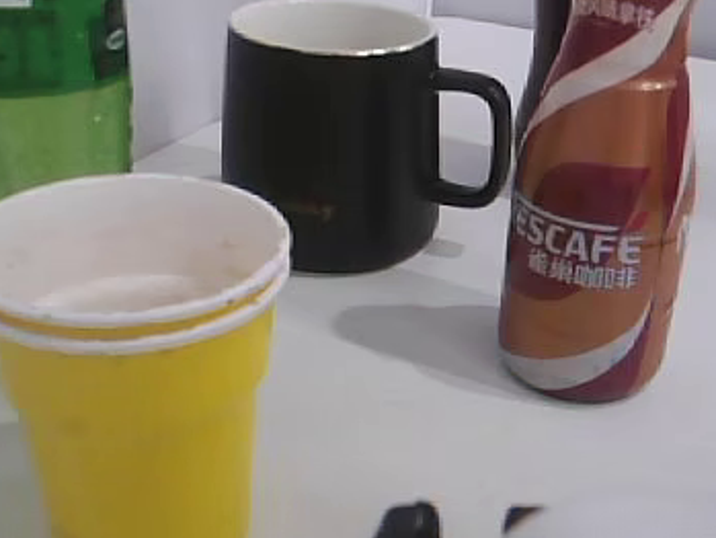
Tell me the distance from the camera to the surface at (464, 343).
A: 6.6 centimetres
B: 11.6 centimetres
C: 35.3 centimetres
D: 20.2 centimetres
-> C
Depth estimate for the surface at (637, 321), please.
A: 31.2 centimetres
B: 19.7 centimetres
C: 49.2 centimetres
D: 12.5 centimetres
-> A
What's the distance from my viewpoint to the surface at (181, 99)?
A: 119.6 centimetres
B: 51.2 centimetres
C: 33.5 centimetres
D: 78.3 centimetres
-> B
